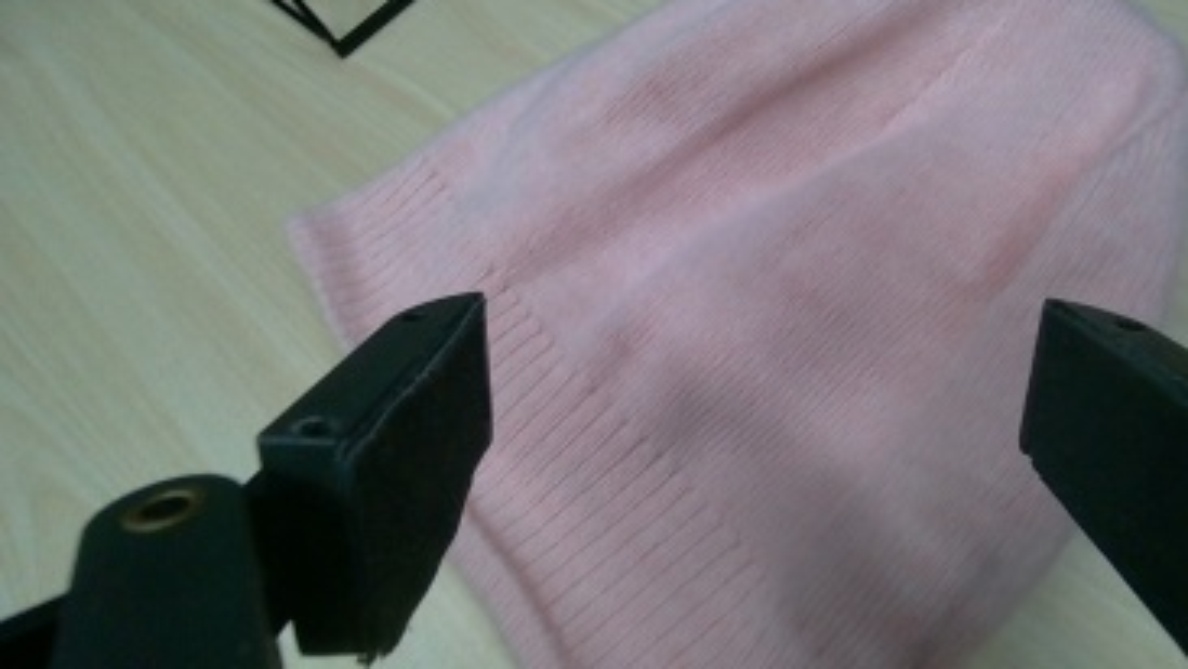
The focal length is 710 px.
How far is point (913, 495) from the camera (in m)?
0.14
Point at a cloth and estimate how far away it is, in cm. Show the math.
Position in the image: (767, 212)
Edges: (652, 13), (998, 623)
Size in the image = sqrt((998 - 652)^2 + (623 - 13)^2) = 701 px
True size: about 16.2 cm
Depth = focal length * true size / size in the image = 710 * 16.2 / 701 = 16.4 cm
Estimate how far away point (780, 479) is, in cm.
15.0
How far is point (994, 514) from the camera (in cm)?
13.3
